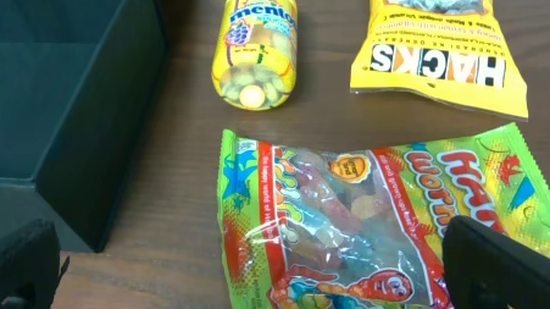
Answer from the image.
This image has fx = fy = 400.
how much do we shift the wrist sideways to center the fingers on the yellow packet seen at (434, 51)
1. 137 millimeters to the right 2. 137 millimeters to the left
1. 137 millimeters to the right
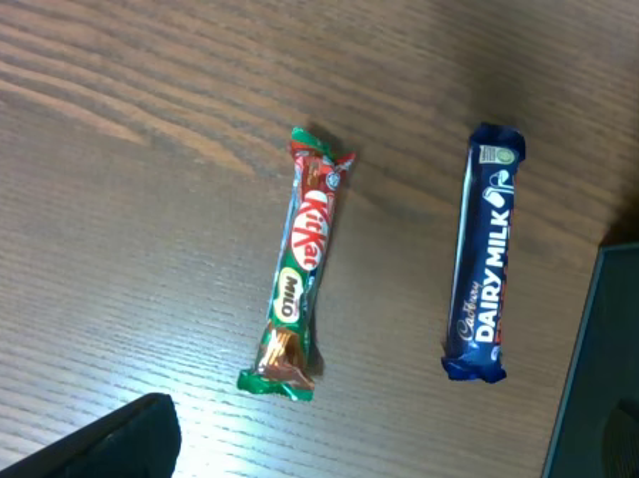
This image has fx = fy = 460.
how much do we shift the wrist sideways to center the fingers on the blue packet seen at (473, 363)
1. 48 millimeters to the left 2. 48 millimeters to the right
2. 48 millimeters to the right
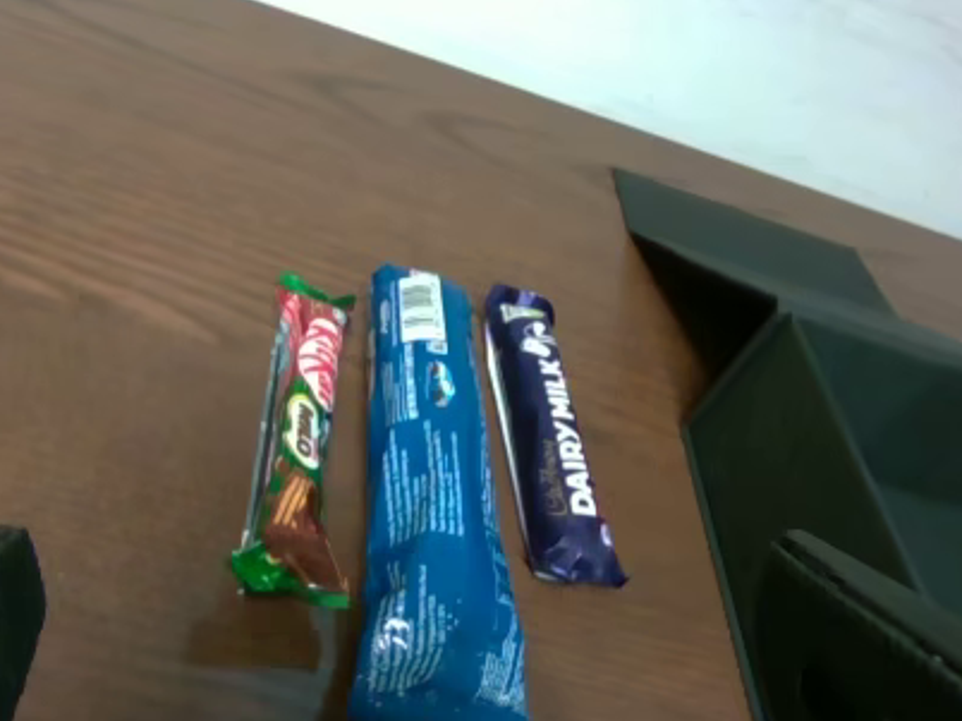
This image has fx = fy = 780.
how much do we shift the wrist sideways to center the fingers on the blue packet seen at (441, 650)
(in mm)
14 millimeters to the right.
